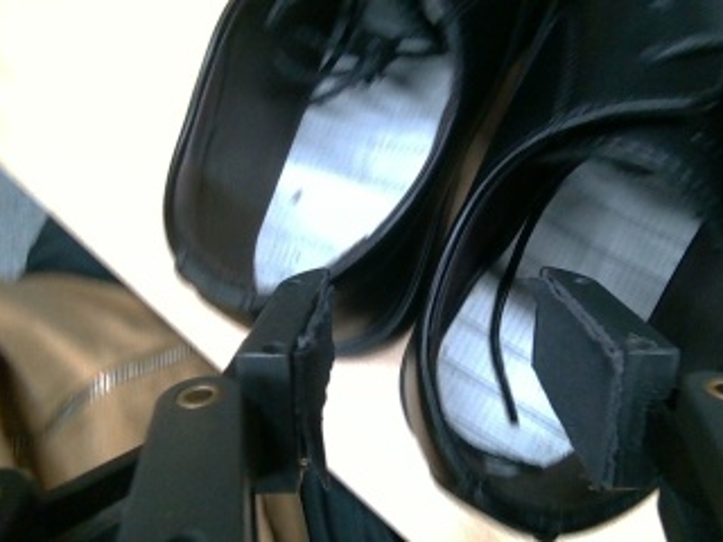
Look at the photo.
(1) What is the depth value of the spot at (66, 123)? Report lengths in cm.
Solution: 27.3 centimetres.
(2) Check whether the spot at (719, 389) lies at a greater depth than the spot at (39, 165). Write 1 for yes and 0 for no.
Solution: 0
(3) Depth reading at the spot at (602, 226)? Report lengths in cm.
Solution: 17.4 centimetres.
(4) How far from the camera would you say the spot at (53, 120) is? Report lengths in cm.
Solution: 27.5 centimetres.
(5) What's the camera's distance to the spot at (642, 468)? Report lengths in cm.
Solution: 7.1 centimetres.
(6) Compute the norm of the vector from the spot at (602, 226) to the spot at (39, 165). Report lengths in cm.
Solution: 28.2 centimetres.
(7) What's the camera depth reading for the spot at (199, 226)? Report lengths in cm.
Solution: 15.7 centimetres.
